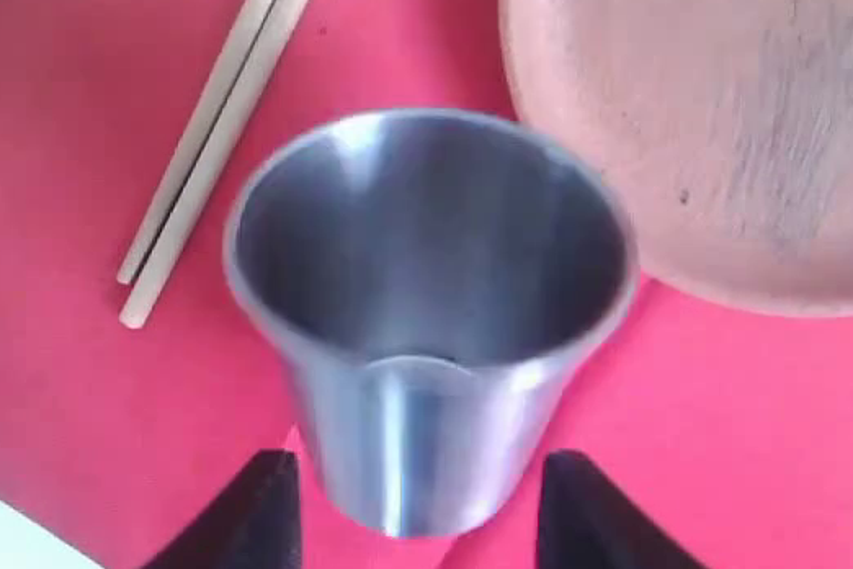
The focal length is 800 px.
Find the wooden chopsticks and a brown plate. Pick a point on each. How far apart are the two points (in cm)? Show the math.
Wooden chopsticks: pixel (224, 121), depth ~ 21.7 cm
Brown plate: pixel (745, 107), depth ~ 19.7 cm
Gap across the image ~ 13.1 cm
Depth gap = 21.7 - 19.7 = 2.0 cm
Straight-line distance = sqrt(gap across the image**2 + depth gap**2) = sqrt(13.1**2 + 2.0**2) = 13.3 cm
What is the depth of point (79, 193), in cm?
22.9
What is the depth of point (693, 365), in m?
0.219
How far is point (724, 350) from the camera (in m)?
0.217
